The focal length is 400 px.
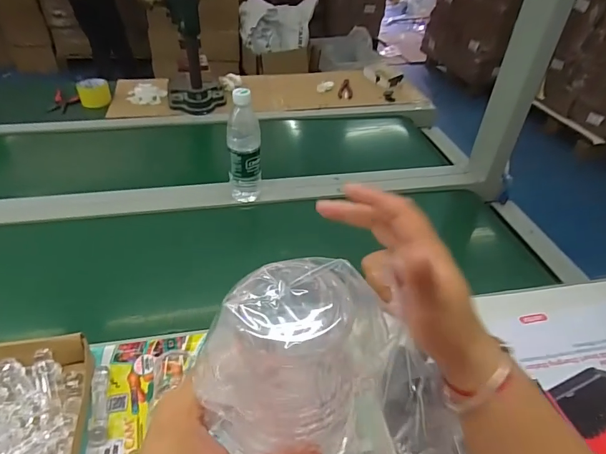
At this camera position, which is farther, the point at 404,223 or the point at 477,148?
the point at 477,148

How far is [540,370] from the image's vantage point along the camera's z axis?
577 mm

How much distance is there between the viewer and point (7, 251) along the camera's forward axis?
0.84m

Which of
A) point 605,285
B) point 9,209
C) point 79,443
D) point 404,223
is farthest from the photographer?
point 9,209

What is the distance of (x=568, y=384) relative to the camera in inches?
22.09

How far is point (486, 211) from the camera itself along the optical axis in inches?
36.78

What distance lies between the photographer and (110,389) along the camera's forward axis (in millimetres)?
510

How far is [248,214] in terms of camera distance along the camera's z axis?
0.89m

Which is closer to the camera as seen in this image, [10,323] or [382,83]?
[10,323]

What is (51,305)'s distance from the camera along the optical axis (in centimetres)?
91.8

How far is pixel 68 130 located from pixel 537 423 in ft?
3.71

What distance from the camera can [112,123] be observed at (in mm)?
1048

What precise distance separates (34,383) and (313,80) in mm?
1145

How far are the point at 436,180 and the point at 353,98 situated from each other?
46.6 centimetres

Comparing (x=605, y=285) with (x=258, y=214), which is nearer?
(x=605, y=285)

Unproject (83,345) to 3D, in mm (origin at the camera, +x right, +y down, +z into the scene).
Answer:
(-278, 150, 504)

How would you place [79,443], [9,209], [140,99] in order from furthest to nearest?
[140,99], [9,209], [79,443]

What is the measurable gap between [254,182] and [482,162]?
528mm

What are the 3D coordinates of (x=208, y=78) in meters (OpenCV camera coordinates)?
(-0.288, -0.452, 1.213)

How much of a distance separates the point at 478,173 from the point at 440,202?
108 mm

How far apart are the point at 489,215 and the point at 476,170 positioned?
0.11m

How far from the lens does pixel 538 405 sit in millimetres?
299

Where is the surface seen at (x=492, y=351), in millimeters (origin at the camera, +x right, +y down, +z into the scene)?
(133, 87, 288)
